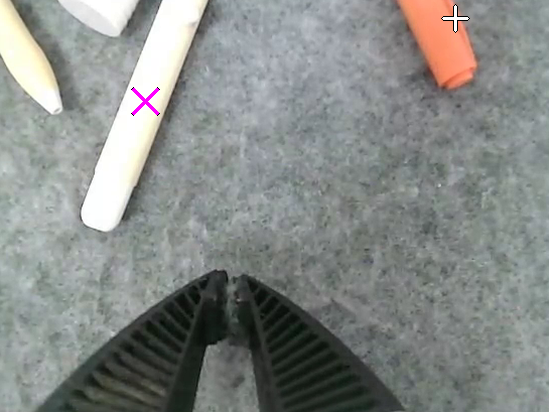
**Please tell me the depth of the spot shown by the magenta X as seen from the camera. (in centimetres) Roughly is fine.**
About 13 cm.

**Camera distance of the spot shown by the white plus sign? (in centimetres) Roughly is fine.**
About 14 cm.

